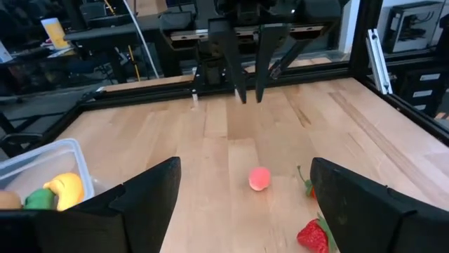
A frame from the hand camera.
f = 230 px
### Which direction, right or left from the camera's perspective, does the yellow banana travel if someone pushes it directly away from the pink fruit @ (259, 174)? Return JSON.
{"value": "left"}

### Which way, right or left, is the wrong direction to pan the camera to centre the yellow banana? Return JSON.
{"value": "right"}

